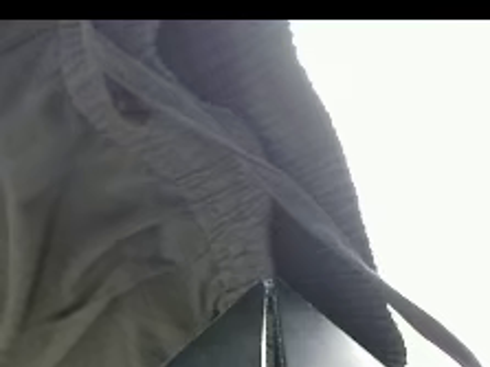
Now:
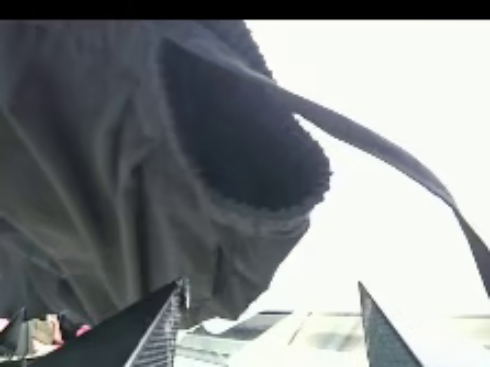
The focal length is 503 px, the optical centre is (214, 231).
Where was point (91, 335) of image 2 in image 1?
on the gripper
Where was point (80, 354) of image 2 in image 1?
on the gripper
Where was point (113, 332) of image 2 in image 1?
on the gripper
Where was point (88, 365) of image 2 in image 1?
on the gripper
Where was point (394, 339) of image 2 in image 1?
on the gripper
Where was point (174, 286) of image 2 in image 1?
on the gripper
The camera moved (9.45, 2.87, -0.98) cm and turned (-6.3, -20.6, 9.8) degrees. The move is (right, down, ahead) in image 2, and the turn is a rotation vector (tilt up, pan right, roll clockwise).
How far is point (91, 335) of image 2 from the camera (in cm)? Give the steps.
Same point in image 1: it moves with the camera, so can't triangulate
Depth by eye ≈ 12.3 cm
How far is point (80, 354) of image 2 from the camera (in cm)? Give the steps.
Same point in image 1: it moves with the camera, so can't triangulate
Depth by eye ≈ 11.2 cm
